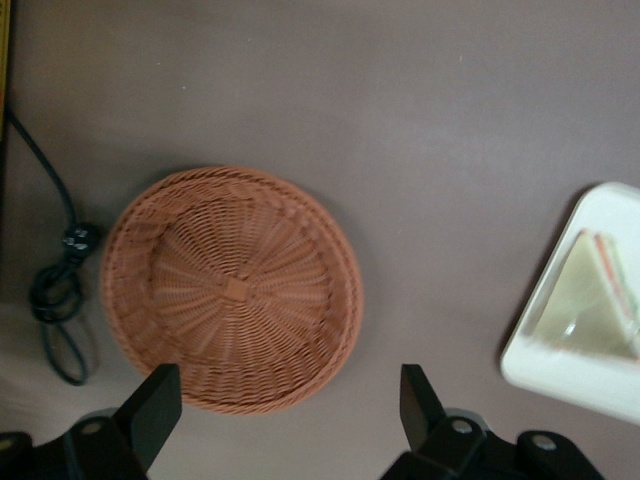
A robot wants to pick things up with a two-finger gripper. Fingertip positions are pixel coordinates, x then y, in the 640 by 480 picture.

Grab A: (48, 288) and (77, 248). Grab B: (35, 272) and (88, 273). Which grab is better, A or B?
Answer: B

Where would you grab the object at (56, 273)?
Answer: [[37, 253], [87, 283]]

